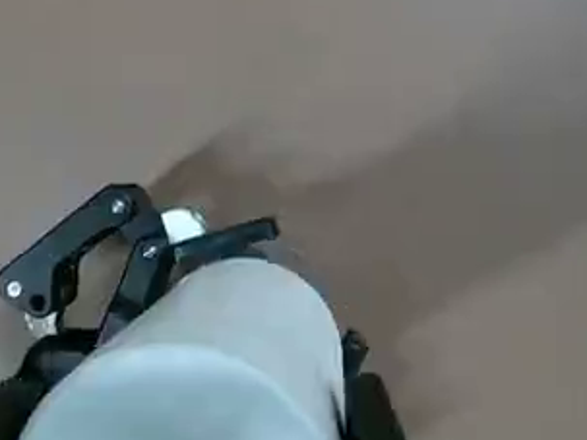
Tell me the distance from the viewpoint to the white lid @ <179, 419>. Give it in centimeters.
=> ~11.9 cm
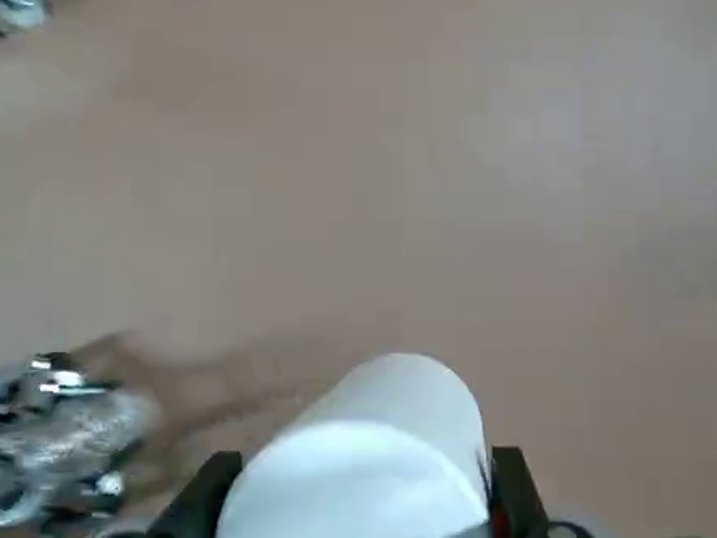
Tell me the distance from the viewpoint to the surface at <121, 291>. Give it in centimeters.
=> ~55.4 cm
